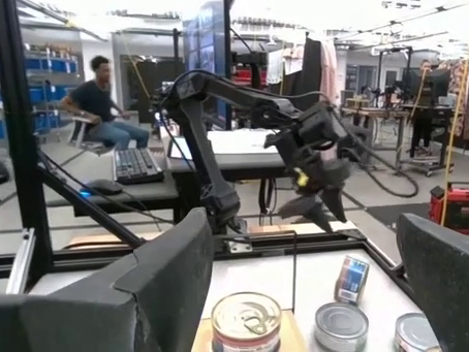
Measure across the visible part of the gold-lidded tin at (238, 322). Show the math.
Actual span ≈ 8.0 cm
Endpoints: (212, 322), (280, 322)
Apparent span = 280 - 212 = 68 px
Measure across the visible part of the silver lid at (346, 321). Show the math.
Actual span ≈ 8.5 cm
Endpoints: (315, 317), (368, 324)
Apparent span = sqrt((368 - 315)^2 + (324 - 317)^2) = 53 px
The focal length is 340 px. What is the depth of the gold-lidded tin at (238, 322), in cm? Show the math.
Depth = focal length * actual span / apparent span = 340 * 8.0 / 68 = 40.0 cm
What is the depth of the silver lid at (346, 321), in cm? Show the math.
Depth = focal length * actual span / apparent span = 340 * 8.5 / 53 = 54.5 cm
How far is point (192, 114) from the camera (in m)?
0.754
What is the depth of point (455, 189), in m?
2.872
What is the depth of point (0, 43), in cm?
57.6
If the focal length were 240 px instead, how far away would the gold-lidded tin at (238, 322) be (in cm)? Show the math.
Depth = focal length * actual span / apparent span = 240 * 8.0 / 68 = 28.2 cm
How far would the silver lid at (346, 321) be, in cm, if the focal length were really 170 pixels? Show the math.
Depth = focal length * actual span / apparent span = 170 * 8.5 / 53 = 27.3 cm
